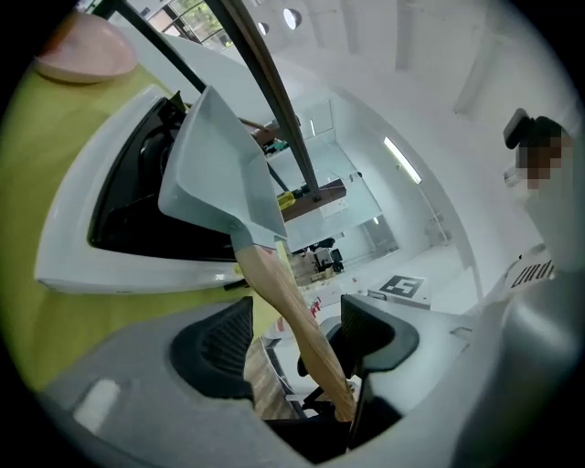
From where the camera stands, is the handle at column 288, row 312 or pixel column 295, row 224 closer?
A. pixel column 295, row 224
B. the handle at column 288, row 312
B
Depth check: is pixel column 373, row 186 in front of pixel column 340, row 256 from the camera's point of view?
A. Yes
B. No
A
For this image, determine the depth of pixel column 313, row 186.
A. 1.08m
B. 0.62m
A
